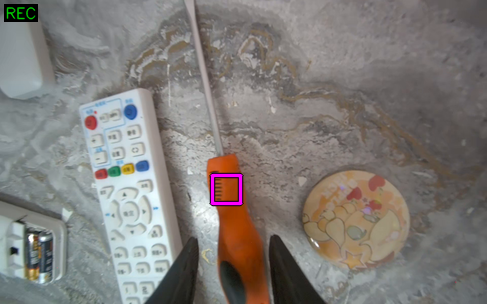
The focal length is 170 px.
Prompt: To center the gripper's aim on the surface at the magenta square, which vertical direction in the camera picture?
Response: The gripper should go up.

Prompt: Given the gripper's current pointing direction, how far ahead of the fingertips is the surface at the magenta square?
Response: About 1.4cm, forward only.

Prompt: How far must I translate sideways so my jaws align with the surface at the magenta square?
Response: I'd say 0.2cm left.

